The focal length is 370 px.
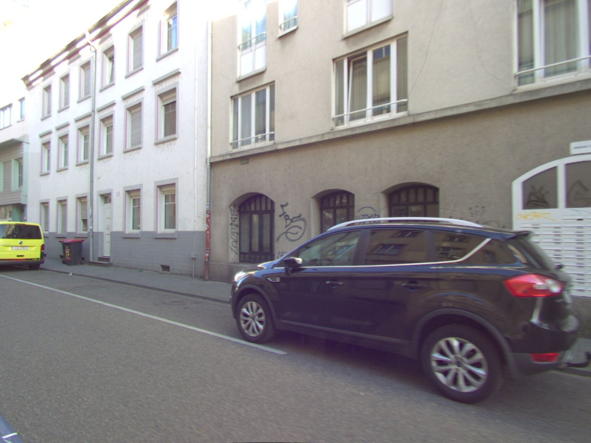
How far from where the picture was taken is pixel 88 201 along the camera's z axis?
50.7 feet

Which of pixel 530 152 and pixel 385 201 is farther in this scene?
pixel 385 201

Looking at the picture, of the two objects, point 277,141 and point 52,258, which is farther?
point 52,258

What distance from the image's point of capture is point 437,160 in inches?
265

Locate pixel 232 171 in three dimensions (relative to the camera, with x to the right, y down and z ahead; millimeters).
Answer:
(-1738, -1334, 10104)

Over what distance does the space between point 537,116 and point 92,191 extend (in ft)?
50.8

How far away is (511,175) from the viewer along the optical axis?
6.04 m

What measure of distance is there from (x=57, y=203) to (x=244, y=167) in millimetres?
13019

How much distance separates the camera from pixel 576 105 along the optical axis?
558 cm

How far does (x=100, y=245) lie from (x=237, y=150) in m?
8.74

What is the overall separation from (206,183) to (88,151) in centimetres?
838

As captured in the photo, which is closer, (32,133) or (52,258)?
(52,258)

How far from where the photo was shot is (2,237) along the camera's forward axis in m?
13.1

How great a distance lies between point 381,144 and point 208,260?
233 inches

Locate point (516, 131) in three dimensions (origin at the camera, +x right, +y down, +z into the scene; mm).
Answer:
(3434, -1370, 5972)

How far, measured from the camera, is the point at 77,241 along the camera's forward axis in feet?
49.5

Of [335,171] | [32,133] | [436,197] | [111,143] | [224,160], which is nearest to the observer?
[436,197]

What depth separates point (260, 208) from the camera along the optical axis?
32.9ft

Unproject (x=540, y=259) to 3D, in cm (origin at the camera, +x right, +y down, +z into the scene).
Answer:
(218, 33, 344)

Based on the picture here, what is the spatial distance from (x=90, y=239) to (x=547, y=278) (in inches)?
633

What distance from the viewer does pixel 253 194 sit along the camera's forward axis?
992 centimetres

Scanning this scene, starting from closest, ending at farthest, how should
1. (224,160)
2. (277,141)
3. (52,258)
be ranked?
(277,141), (224,160), (52,258)

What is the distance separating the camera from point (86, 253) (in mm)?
15590
